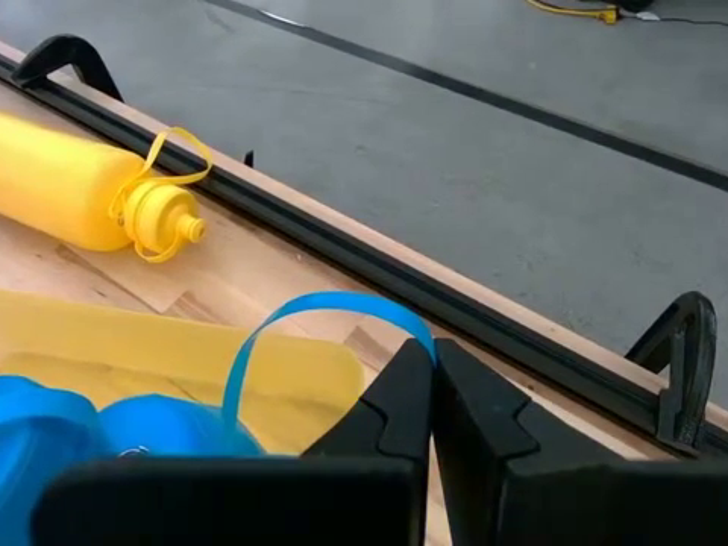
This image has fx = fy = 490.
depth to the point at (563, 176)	162 centimeters.
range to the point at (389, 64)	202 centimeters.
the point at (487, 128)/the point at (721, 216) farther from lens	The point at (487, 128).
